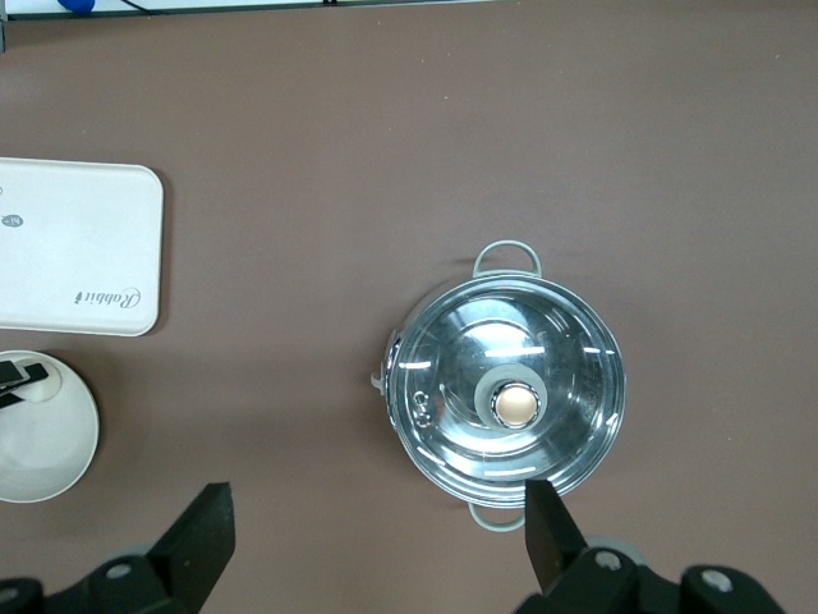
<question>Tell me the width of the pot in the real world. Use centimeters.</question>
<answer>About 25.2 cm.</answer>
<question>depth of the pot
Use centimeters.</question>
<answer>About 48.1 cm.</answer>
